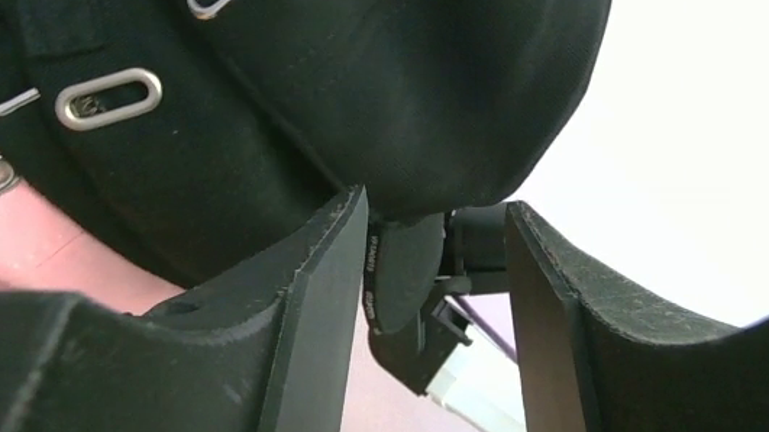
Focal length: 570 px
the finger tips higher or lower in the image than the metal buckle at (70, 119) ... lower
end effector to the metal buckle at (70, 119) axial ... 0.006 meters
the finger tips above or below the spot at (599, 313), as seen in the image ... above
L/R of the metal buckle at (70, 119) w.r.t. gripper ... left
